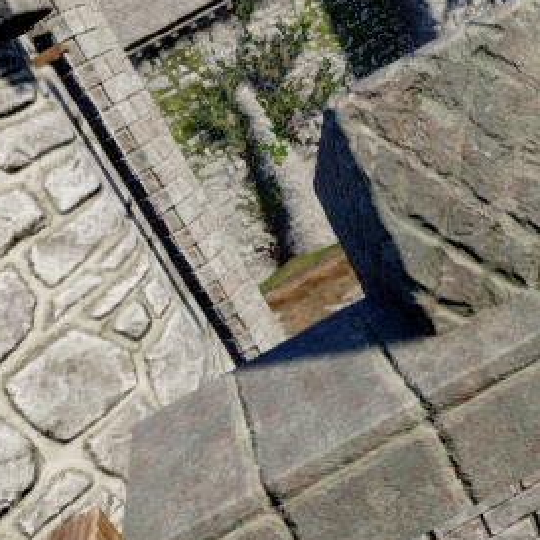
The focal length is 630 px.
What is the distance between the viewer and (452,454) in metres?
2.23

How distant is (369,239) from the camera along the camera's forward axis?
2525 mm

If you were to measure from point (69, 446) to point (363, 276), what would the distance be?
278 centimetres

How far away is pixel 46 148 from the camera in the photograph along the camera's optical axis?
16.5 ft

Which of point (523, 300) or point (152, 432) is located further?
point (152, 432)

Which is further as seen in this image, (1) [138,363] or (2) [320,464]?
(1) [138,363]

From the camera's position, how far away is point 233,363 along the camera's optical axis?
7.72 metres

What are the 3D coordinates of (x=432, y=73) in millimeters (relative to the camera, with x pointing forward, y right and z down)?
(2103, 549, -655)

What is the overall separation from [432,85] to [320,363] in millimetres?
1202

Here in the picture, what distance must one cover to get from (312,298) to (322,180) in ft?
88.2

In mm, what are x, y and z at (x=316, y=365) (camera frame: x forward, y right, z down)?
(2663, 203, 407)

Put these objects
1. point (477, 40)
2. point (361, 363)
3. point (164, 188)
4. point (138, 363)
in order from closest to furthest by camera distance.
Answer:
1. point (477, 40)
2. point (361, 363)
3. point (138, 363)
4. point (164, 188)

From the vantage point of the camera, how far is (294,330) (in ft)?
90.0

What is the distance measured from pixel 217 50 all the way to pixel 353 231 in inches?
1232

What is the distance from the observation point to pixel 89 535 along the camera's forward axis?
2.06 m

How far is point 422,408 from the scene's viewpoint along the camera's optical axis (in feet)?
7.07

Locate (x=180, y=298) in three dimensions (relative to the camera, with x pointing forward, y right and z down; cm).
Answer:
(648, -90, 30)

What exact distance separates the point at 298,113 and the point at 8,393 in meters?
30.6

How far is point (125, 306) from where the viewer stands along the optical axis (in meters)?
5.27

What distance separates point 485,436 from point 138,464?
55.5 inches

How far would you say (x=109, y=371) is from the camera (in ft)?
16.7

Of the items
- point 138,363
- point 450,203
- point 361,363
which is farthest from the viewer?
point 138,363

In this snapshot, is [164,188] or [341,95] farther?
[164,188]
